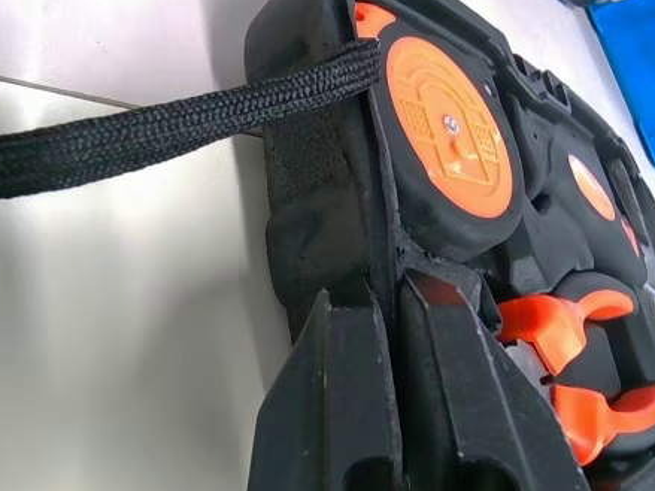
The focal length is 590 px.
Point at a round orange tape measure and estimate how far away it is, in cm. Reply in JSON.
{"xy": [451, 130], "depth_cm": 13.2}
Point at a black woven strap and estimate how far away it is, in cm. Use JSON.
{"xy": [97, 148], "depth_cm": 7.2}
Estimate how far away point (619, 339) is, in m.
0.190
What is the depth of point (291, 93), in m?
0.097
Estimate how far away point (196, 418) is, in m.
0.098
